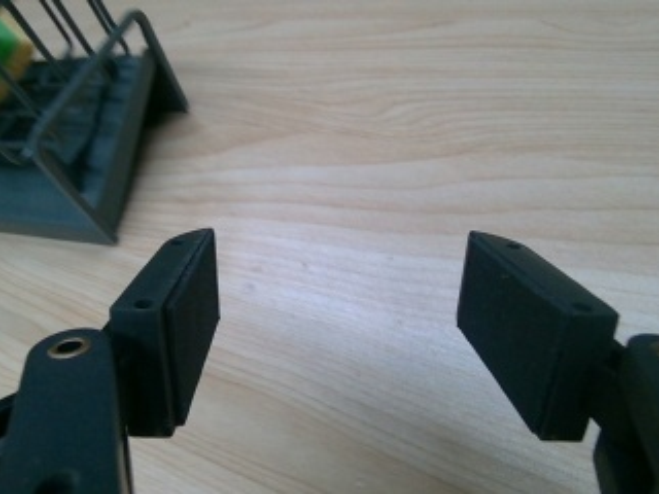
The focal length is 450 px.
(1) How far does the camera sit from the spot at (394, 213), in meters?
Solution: Around 0.186 meters.
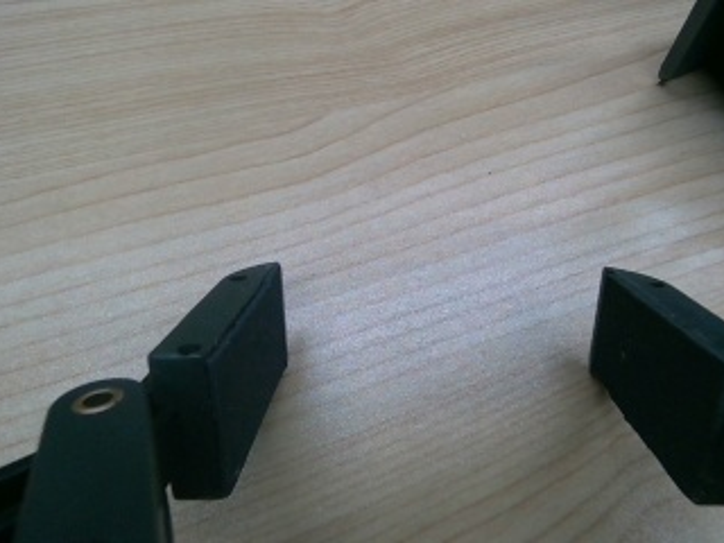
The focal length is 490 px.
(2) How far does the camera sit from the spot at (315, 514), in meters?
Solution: Around 0.094 meters.
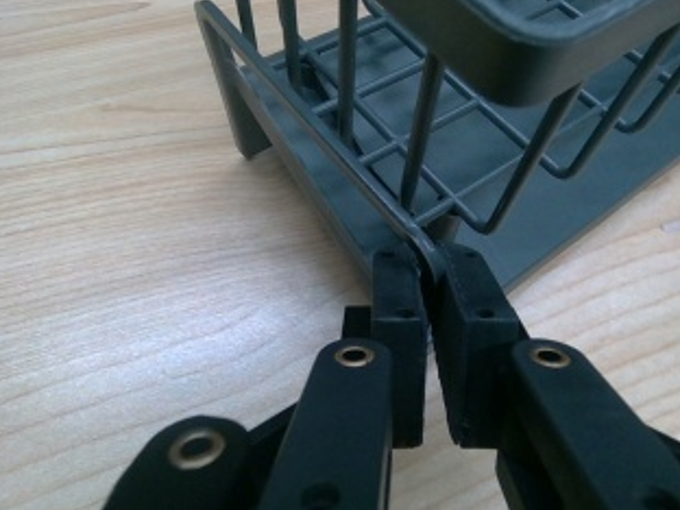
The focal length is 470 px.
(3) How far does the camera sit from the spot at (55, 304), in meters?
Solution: Around 0.141 meters.
